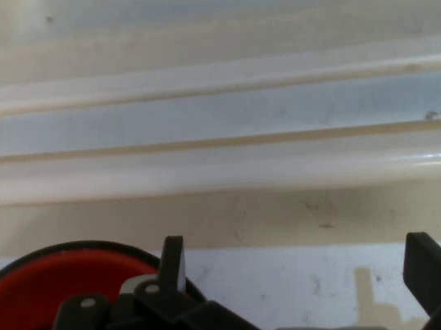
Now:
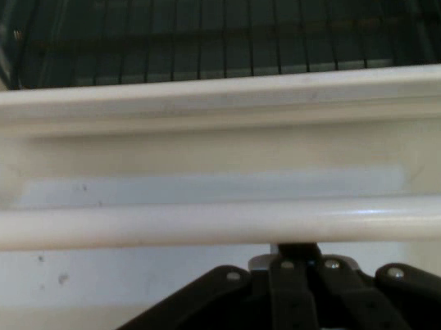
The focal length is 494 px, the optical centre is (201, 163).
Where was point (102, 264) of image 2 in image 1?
[122, 23]
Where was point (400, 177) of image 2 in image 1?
out of view
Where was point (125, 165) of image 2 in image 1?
out of view
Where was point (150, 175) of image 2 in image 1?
out of view
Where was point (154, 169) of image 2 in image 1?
out of view
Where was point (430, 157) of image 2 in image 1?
out of view
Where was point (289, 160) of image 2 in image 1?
out of view
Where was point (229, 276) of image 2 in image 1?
on the gripper
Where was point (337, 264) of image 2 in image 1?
on the gripper
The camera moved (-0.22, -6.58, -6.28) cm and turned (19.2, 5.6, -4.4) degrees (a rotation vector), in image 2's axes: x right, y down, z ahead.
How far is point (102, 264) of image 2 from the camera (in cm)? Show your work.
Match in image 1: (122, 23)
Lens distortion: small
Corrected for the turn = (122, 23) rotated by (-19.2, -5.6, 4.4) degrees = (80, 184)
Parallax in y = 184 − 264 = -80 px
Pixels from centre = 184 − 163 = 21 px
Depth = (focal length × move down − pixels from centre × move ahead) / parallax = (494 × (-6.58) − 21 × (-6.28)) / (-80) = (-3250.52 − (-131.88)) / (-80) = -3118.64 / (-80) = 39.0 cm
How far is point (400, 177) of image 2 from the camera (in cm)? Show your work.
Match in image 1: out of view, so can't triangulate
Depth ≈ 40.6 cm
